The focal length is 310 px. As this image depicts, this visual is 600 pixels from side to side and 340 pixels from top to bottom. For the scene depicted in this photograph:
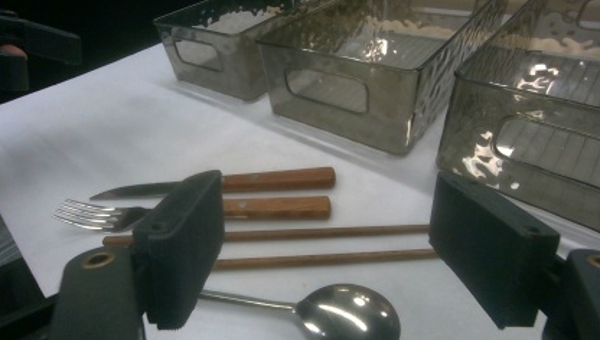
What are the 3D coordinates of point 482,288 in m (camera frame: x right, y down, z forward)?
(0.044, 0.029, 0.076)

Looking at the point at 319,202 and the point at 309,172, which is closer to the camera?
the point at 319,202

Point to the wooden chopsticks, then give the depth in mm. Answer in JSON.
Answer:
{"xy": [318, 232], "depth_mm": 208}

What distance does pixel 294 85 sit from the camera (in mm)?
283

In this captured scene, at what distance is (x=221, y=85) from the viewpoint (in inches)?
14.34

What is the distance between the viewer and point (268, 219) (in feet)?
0.735

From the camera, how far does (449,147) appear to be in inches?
8.84

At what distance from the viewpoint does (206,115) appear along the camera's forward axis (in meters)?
0.342

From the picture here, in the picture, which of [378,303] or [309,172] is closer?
[378,303]

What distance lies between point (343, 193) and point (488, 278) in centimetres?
16.2

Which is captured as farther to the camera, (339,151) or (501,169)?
(339,151)

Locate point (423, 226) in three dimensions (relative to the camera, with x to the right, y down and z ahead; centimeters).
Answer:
(8.0, 3.7, 20.3)

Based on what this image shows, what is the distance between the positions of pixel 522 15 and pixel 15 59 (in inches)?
15.42

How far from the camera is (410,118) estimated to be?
23.0 centimetres

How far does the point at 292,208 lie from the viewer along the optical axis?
215 millimetres

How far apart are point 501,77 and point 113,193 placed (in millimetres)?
362

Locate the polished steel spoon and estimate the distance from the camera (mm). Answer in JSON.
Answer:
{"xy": [332, 314], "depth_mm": 166}

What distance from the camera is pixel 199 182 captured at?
0.088 metres

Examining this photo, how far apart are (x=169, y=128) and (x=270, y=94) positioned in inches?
4.58
